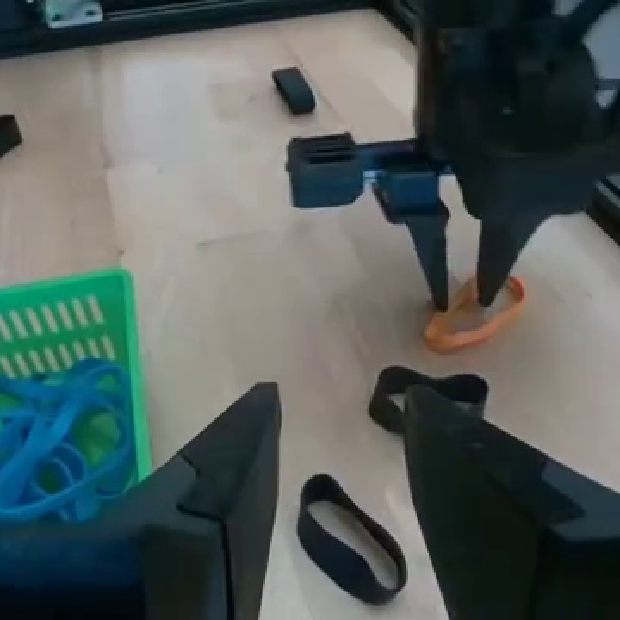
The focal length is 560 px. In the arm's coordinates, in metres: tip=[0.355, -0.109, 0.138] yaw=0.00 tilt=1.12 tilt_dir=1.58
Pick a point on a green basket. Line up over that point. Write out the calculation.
Green basket: pixel (19, 329)
Where the gripper would land: (329, 614)
Offset right in the image ≈ -0.139 m
Offset up in the image ≈ 0.109 m
Image right, in the arm's axes = (cos(yaw), sin(yaw)) = (cos(0.00), sin(0.00)) = (1.000, 0.000)
Image up, in the arm's axes = (-sin(yaw), cos(yaw)) = (0.000, 1.000)
Move = offset right × image right + offset up × image up = -0.139 × (1.000, 0.000) + 0.109 × (0.000, 1.000) = (-0.139, 0.109) m
New position = tip + move = (0.355, -0.109) + (-0.139, 0.109) = (0.216, 0.000) m
Distance to move = √((-0.139)² + 0.109²) = 0.177 m
Lined up to begin with (within 0.02 m)? 0.177 ≥ 0.02, so no
